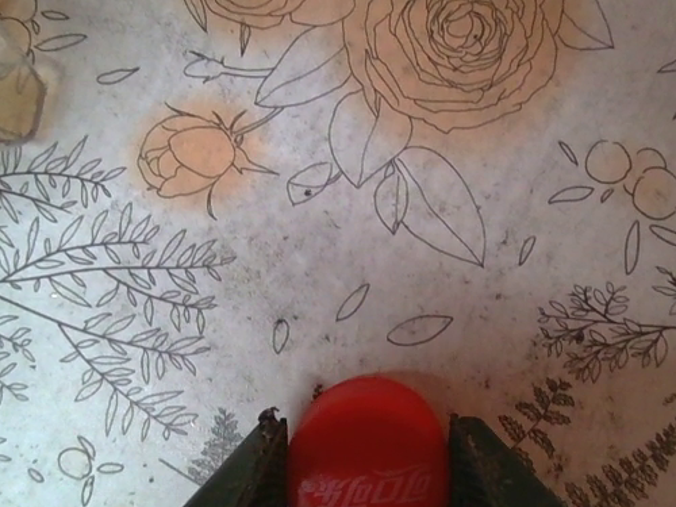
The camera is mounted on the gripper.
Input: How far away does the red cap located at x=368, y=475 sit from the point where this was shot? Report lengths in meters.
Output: 0.086 m
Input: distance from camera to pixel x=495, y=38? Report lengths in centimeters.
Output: 9.8 cm
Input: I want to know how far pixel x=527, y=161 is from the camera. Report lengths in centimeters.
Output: 9.6 cm
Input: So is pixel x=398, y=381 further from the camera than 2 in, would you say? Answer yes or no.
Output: yes
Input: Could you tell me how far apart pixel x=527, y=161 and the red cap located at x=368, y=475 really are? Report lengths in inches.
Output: 2.5 in
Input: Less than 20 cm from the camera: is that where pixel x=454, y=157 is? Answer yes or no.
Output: yes
